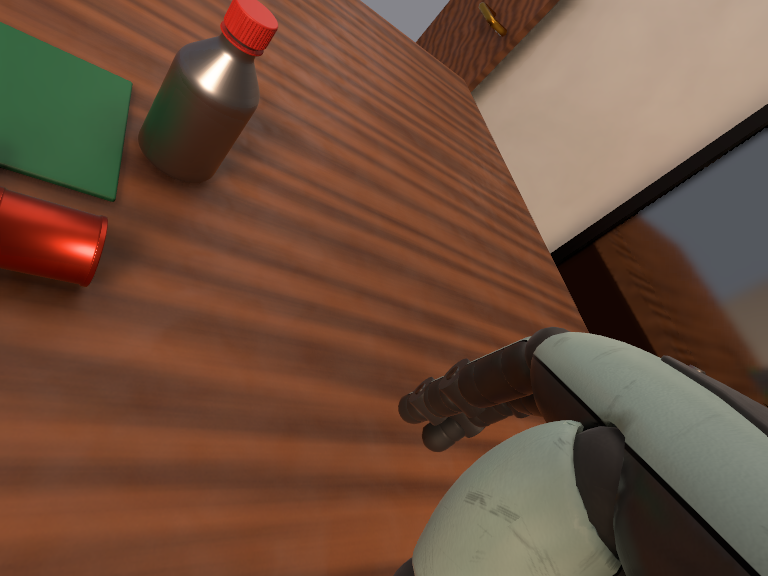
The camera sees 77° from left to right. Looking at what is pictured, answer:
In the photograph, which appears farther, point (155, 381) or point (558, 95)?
point (558, 95)

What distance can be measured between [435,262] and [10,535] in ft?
1.524

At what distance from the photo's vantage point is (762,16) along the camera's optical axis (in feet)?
3.221

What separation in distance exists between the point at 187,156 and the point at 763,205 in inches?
37.21

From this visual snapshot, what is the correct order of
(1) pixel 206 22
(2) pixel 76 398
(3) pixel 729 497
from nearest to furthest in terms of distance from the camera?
(3) pixel 729 497 → (2) pixel 76 398 → (1) pixel 206 22

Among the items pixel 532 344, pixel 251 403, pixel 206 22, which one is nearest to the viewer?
pixel 532 344

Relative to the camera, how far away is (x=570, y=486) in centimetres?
6.8

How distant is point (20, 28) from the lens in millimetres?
368

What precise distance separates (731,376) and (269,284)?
825mm

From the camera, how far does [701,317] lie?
0.874 meters

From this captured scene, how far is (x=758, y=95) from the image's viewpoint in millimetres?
954

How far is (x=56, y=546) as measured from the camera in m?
0.218

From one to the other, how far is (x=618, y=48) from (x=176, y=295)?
1.309 m

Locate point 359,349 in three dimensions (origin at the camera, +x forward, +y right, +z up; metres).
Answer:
(0.418, -0.021, -0.054)

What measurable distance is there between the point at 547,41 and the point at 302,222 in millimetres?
1276

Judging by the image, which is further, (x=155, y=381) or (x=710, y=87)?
(x=710, y=87)

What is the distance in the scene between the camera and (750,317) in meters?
0.818

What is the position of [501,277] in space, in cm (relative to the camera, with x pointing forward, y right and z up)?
(69.3, 17.0, 1.5)

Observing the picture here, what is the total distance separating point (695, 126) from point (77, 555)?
48.82 inches

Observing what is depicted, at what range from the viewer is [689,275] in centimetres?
90.5

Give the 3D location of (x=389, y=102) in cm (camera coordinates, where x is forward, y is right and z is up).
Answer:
(78.2, 0.9, 30.2)

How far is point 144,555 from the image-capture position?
237mm

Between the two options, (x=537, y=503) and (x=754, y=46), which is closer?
(x=537, y=503)
